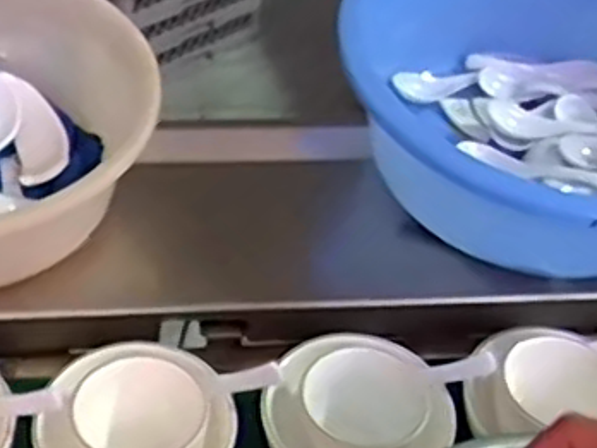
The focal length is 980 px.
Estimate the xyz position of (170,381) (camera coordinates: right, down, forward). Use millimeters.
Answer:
(-75, 92, 573)

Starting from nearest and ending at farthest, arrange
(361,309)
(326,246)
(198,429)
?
(198,429) → (361,309) → (326,246)

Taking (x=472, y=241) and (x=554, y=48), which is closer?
(x=472, y=241)

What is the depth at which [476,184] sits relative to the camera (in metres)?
0.602

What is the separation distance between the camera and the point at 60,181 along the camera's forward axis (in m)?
0.699

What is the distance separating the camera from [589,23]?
31.91 inches

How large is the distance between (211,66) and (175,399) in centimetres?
179.3

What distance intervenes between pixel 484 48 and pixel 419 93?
0.084 metres

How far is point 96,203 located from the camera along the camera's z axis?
0.650m

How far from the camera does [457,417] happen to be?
1.965ft

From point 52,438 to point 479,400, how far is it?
254mm

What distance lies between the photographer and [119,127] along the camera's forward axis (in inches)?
28.35

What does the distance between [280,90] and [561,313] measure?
1816mm

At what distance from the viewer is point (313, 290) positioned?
2.489 feet

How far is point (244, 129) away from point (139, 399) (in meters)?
0.276

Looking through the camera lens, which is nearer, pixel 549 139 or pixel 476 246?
pixel 476 246

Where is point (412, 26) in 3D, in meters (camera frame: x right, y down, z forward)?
(0.096, -0.166, 0.827)

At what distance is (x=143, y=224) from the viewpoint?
76.4 cm

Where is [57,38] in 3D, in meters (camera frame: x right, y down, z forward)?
(-0.176, -0.135, 0.711)

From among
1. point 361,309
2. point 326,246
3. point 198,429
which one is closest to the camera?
point 198,429

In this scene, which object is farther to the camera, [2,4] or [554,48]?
[554,48]

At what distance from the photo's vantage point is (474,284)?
2.319 feet

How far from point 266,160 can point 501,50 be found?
22.8 cm
